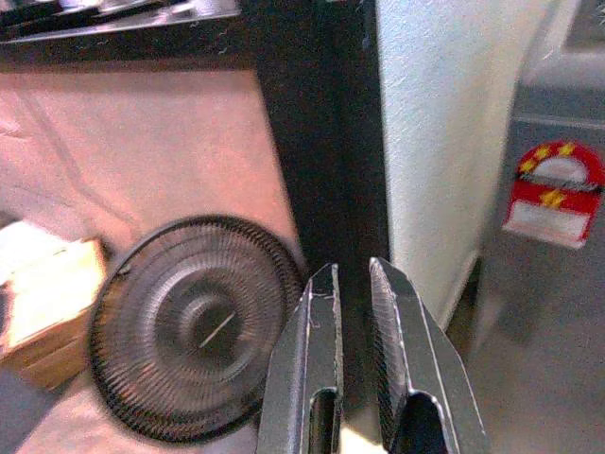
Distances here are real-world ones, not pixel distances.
Question: How far would I have to move to get from the point at x=243, y=360 to the point at x=325, y=293 in a straight line?
Answer: approx 55.9cm

Question: depth of the point at x=390, y=357
Answer: Around 7.5cm.

Question: Estimate depth: the point at x=363, y=137.
Answer: It's 42.4cm away.

